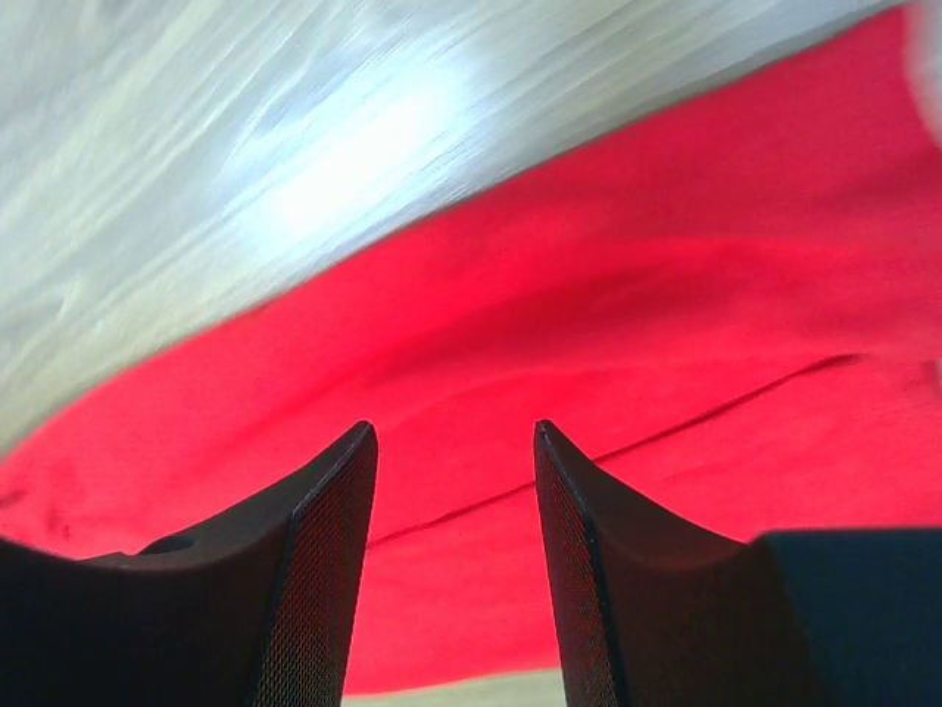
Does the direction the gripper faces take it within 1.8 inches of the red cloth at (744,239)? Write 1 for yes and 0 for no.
0
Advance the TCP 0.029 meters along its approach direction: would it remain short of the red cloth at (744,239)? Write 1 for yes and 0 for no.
1
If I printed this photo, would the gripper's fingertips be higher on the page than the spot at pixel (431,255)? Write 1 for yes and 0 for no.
0
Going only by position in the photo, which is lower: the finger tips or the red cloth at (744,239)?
the finger tips
